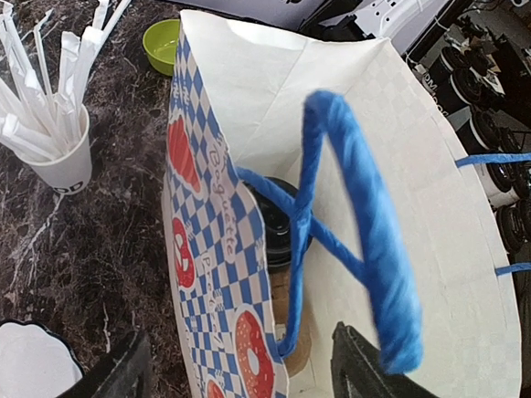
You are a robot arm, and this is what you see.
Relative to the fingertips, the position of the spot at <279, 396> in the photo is lower.
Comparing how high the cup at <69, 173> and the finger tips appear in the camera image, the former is higher.
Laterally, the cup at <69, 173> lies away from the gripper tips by 7 inches to the left.
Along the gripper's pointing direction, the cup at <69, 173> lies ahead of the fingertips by 9 inches.
